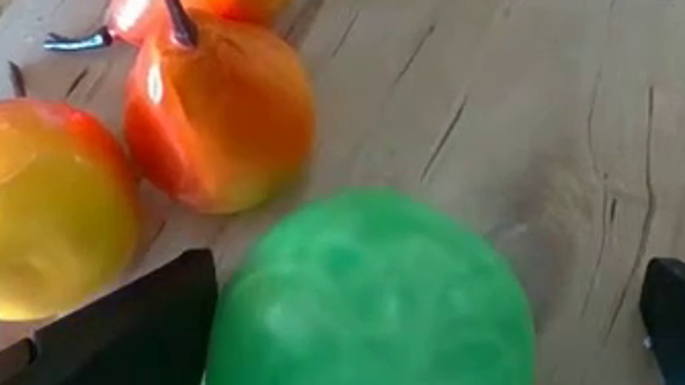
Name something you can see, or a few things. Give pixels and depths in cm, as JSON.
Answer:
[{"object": "green fruit", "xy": [359, 359], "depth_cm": 9.1}]

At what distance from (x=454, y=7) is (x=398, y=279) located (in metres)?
0.067

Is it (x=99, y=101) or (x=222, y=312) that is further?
(x=99, y=101)

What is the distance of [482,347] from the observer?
0.304 ft

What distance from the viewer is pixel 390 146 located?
5.00 inches

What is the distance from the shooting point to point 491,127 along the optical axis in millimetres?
127

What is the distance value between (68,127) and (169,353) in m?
0.039

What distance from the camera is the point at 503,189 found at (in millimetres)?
123

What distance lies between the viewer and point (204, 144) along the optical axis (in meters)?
0.104

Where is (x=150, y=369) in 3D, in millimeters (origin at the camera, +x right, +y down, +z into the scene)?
(-24, 22, 85)

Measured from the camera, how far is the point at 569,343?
4.46 inches

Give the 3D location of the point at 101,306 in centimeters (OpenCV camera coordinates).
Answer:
(-3.1, 1.5, 8.7)

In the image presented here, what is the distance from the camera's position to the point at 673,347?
9.5 cm

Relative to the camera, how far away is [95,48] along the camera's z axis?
13.5 centimetres

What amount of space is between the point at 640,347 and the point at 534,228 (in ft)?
0.089

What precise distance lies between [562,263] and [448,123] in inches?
1.33

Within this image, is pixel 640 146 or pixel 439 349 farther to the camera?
pixel 640 146
